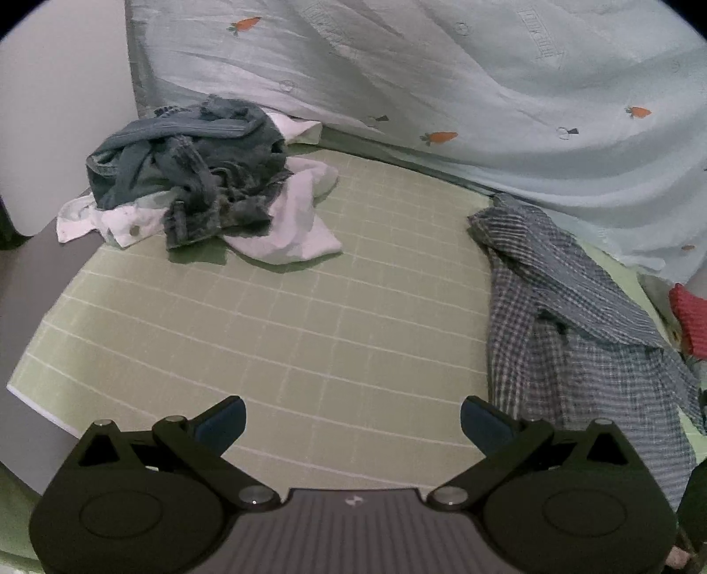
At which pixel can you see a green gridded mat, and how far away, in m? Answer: (274, 335), 0.34 metres
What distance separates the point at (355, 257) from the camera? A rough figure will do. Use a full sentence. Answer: Seen from the camera, the point at (355, 257) lies at a depth of 0.45 metres.
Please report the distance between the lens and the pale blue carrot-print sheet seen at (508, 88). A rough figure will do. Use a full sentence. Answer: In this image, the depth of the pale blue carrot-print sheet seen at (508, 88) is roughly 0.48 metres.
